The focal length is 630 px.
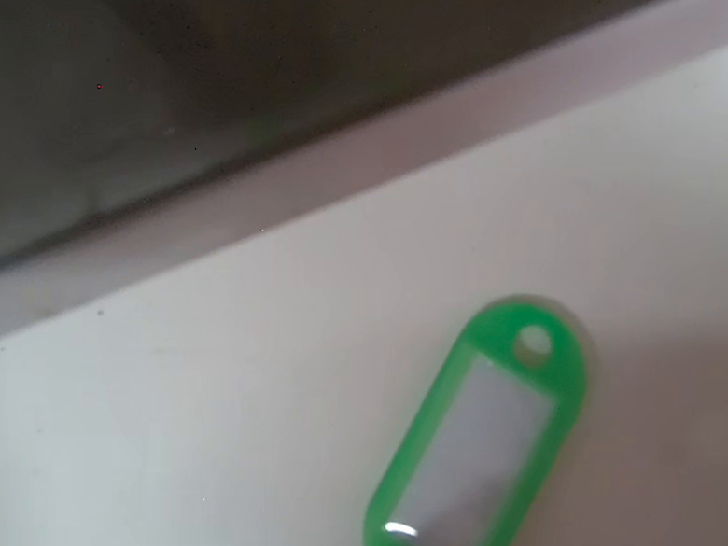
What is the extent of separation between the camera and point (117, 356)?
0.388 ft

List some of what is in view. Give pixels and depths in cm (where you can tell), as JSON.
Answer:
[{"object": "green-tagged keys", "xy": [477, 459]}, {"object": "drawer", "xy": [30, 497], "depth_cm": 11.6}]

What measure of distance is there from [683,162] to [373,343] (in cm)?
6.7

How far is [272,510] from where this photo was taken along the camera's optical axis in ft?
0.38

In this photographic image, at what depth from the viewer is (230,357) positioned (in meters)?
0.12

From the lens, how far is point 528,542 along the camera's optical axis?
13.8 centimetres

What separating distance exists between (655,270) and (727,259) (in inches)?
0.50

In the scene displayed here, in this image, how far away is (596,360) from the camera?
12.7 cm

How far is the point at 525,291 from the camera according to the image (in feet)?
0.42

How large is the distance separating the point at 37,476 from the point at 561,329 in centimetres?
10.0

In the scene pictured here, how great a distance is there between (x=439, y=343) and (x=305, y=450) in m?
0.03

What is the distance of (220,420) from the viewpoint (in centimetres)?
11.9

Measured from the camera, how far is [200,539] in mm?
114

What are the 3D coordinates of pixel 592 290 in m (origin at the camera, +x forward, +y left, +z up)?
(0.123, -0.046, -0.003)

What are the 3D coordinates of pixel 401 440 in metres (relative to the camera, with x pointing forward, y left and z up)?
(0.130, -0.008, -0.032)
